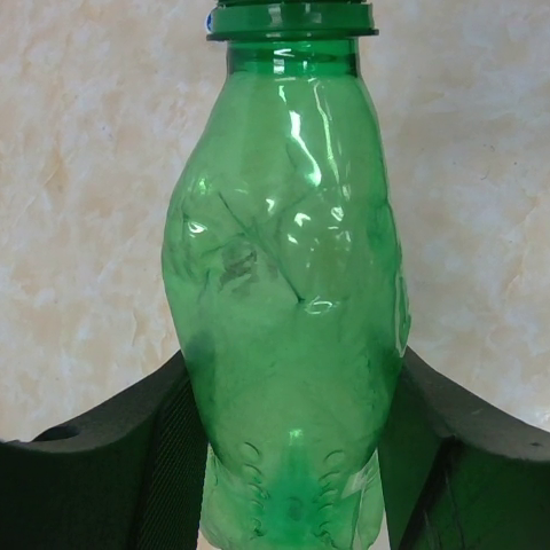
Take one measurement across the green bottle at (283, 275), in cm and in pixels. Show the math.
Real size ≈ 4.9 cm
Edges: (167, 289), (400, 262)
Apparent size = √((400 - 167)² + (289 - 262)²) = 235 px
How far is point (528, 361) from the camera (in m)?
0.262
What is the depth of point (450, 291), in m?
0.285
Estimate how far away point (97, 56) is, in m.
0.447
